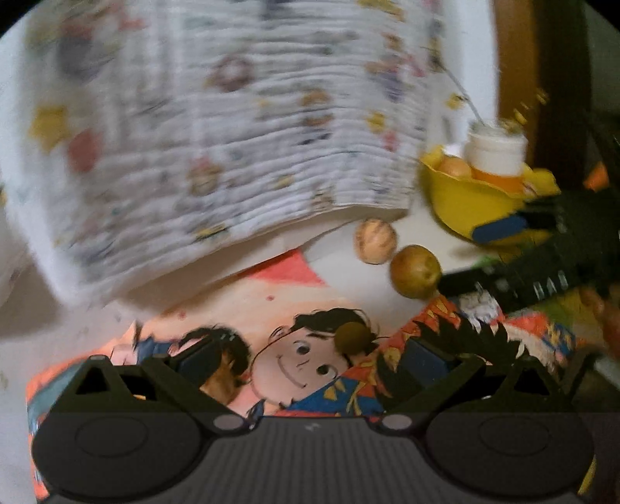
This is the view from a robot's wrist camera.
As for the small brown fruit located at (352,336) and the point at (480,50), the farther away is the point at (480,50).
Between the point at (514,339) and the cartoon sheet located at (271,298), the one closer to the camera is the point at (514,339).
The range from the camera to the point at (235,179) is 0.229 metres.
The camera sees the point at (131,438) at a depth of 0.045 metres.
The image puts the point at (465,155) at a depth of 0.347 metres.
For the point at (399,376) versus the point at (374,116), the deeper object is the point at (374,116).
The real-world distance between the small brown fruit located at (352,336) and the cartoon sheet located at (271,298) is approximately 0.106 metres.
